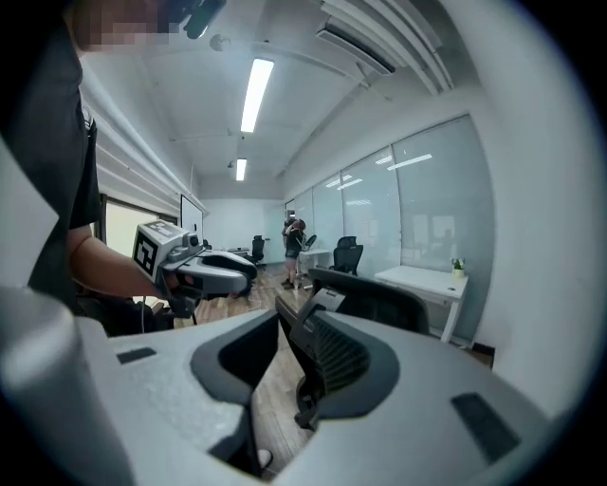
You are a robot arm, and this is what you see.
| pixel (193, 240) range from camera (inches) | 8.3 |
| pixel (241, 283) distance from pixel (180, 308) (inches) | 4.4 |
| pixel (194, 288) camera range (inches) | 6.2 |
